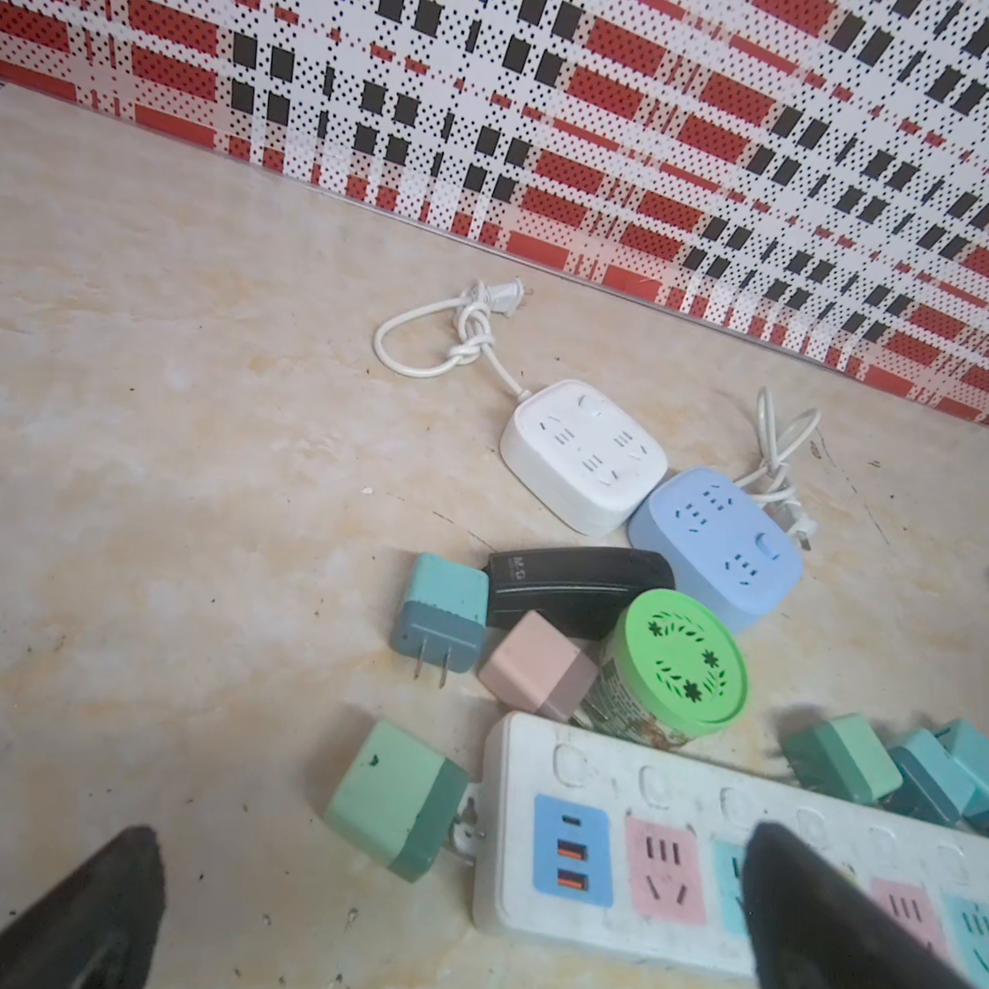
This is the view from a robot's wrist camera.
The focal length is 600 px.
Relative to the gripper, the mint plug is on the left.
The axial distance from the jaws to the mint plug is 10.1 cm.
